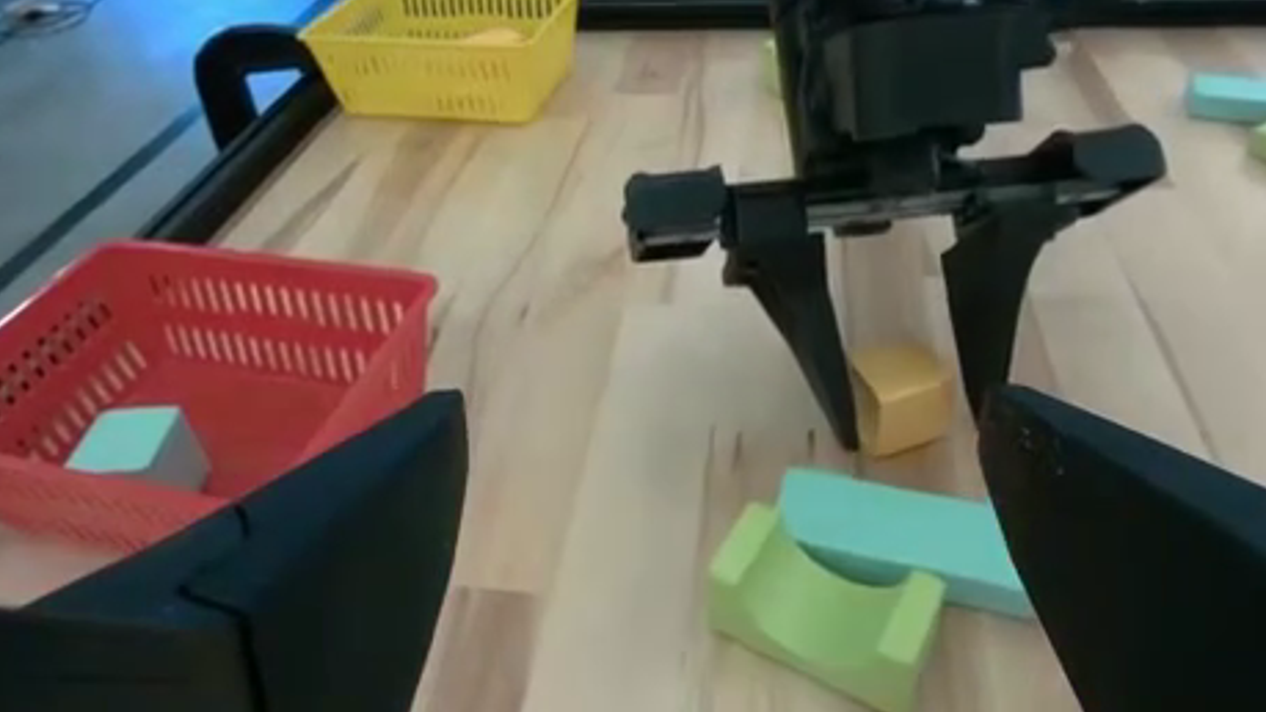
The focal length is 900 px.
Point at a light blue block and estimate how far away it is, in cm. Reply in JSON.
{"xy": [881, 531], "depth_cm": 27.7}
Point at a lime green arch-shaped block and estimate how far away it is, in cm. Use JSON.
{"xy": [842, 627], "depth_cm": 26.0}
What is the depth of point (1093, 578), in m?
0.08
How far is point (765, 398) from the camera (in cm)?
35.0
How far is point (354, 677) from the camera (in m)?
0.08
